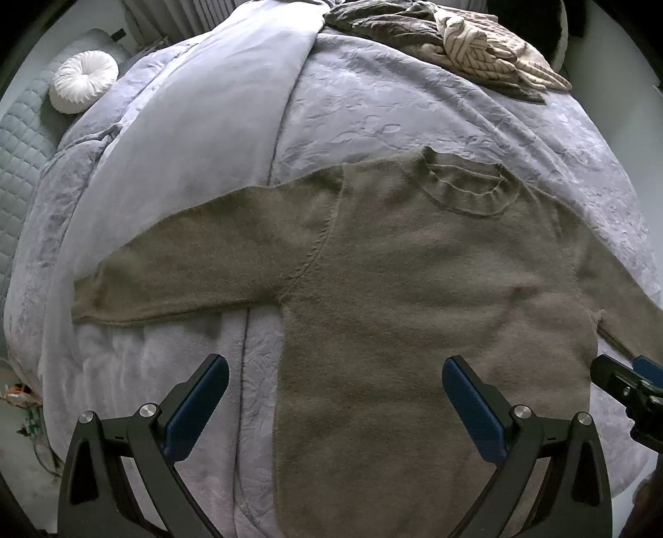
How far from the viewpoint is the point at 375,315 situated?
0.25m

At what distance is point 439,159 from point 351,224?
0.509 feet

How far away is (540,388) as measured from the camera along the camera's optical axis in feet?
0.68

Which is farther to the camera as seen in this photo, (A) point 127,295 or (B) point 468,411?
(A) point 127,295

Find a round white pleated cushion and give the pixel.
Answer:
[83, 81]

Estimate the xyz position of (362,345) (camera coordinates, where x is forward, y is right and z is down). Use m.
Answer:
(0.247, 0.030, 0.063)

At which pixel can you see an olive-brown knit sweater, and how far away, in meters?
(414,289), 0.258 meters

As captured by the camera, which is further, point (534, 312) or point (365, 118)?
point (365, 118)

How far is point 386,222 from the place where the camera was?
28.3 cm

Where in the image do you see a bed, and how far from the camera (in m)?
(414, 95), 0.334 m

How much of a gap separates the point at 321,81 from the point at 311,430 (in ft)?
1.82

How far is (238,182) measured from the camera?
0.31 m

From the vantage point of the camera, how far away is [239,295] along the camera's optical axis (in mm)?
265

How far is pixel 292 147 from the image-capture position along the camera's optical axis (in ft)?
1.08

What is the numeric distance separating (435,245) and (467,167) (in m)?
0.14

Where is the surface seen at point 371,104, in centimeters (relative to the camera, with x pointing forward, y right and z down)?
(34.3, 6.3, -28.9)

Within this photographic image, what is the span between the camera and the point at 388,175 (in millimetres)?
297

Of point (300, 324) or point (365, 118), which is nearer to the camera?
point (300, 324)

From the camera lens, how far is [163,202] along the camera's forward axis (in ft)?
0.98

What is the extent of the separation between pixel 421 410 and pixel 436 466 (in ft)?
0.23
